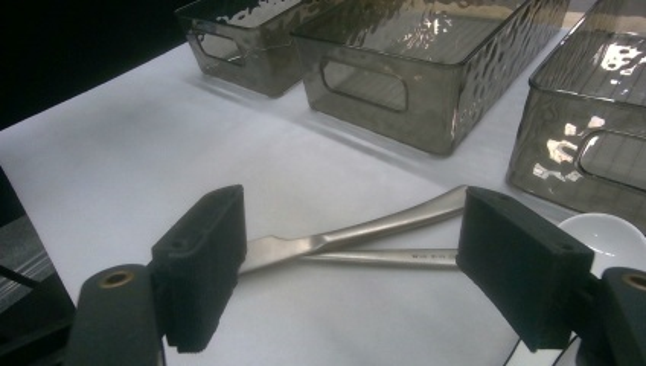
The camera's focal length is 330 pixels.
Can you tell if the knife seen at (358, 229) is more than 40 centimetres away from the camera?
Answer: No
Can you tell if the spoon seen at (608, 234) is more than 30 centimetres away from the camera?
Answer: No
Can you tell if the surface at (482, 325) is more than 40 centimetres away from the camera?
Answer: No
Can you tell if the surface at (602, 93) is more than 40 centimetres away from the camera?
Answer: No
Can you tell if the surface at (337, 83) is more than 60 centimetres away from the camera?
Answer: No
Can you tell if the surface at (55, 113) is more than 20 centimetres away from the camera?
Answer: Yes
